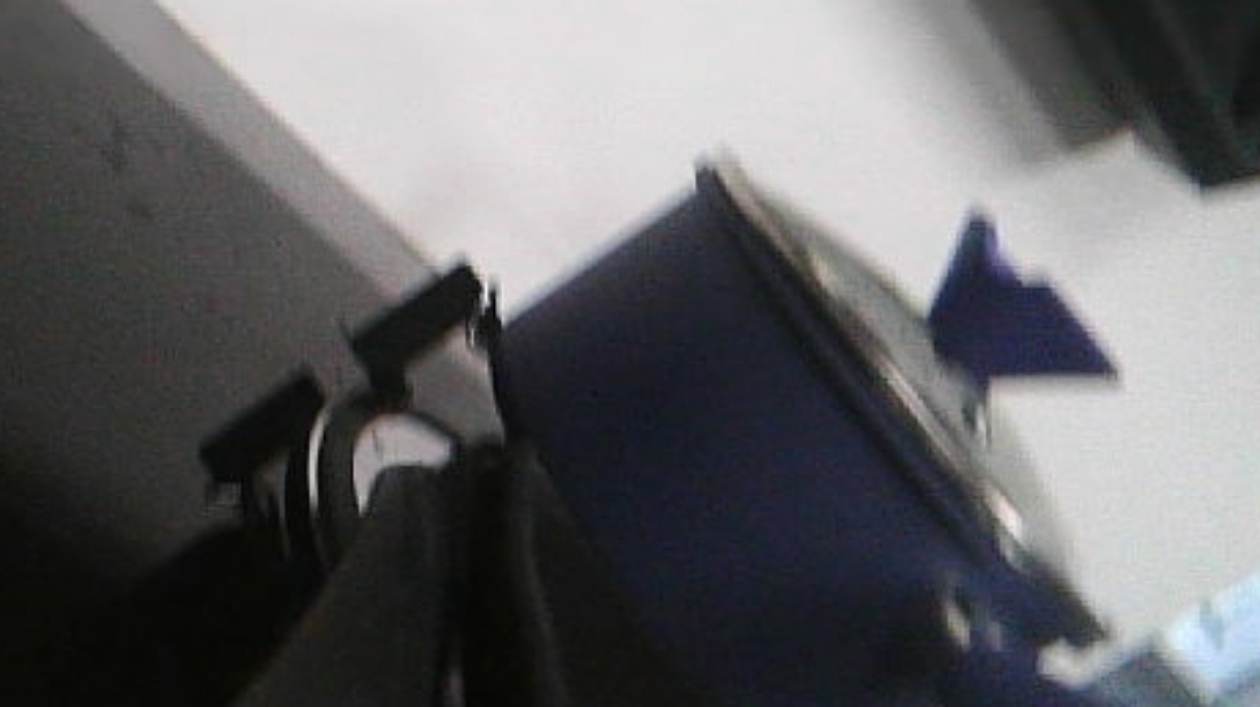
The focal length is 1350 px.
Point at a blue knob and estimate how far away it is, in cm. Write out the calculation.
Position in the image: (1017, 321)
Edge pixels: (965, 371), (1052, 288)
Size in pixels = √((1052 - 965)² + (371 - 288)²) = 120 px
True size ≈ 3.3 cm
Depth = focal length · true size / size in pixels = 1350 · 3.3 / 120 = 37.1 cm
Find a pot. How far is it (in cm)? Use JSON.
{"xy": [740, 478], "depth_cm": 31.6}
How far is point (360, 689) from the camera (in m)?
0.070
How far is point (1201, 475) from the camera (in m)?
0.824
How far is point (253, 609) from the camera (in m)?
0.328
